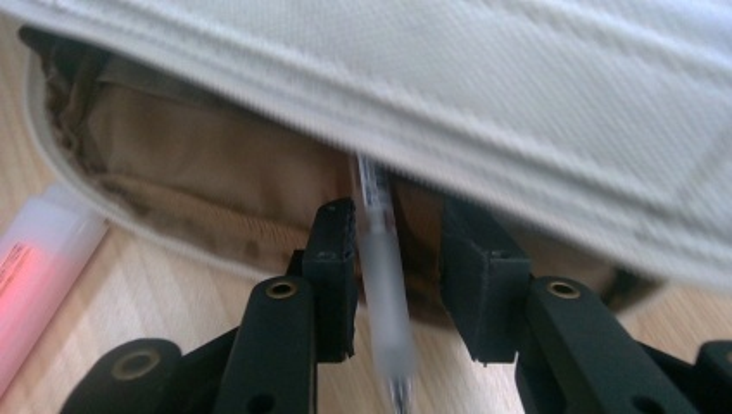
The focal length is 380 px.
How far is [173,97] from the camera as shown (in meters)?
0.132

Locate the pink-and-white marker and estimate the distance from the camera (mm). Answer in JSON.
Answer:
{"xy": [38, 259], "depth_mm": 113}

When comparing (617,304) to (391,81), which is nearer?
(391,81)

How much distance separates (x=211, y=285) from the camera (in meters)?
0.126

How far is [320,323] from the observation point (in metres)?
0.074

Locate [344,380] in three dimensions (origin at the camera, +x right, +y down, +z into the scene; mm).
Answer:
(-7, 54, 117)

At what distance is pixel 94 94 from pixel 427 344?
145 mm

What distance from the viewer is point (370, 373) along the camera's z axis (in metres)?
0.117

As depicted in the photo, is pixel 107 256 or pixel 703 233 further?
pixel 107 256

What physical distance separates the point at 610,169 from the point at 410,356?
0.054 meters

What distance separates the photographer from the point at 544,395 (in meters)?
0.061

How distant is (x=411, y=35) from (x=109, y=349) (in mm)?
131

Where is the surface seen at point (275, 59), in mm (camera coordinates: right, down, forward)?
(-17, -27, 69)

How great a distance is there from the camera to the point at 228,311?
0.406 feet

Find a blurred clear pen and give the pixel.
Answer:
(380, 259)

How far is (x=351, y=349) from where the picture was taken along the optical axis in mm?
80

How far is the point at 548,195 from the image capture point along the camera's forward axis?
0.209ft

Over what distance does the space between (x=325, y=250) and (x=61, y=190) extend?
10.1 centimetres

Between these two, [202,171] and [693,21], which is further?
[202,171]
